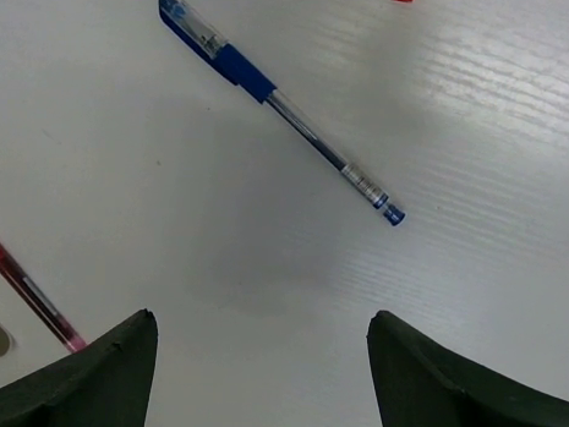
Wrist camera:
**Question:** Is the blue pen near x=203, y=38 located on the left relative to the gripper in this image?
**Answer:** Yes.

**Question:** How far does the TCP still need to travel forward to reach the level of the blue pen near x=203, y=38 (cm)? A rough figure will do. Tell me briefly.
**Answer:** The approach-axis offset between the TCP and the blue pen near x=203, y=38 is 13 cm.

